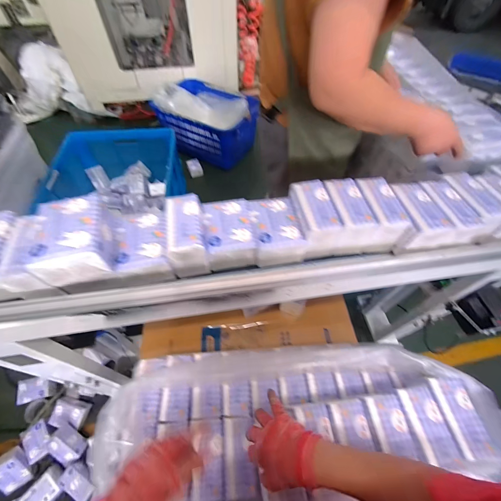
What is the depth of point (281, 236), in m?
0.45
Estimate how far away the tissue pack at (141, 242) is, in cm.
44.9
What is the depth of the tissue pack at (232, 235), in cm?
47.6
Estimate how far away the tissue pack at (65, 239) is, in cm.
38.6
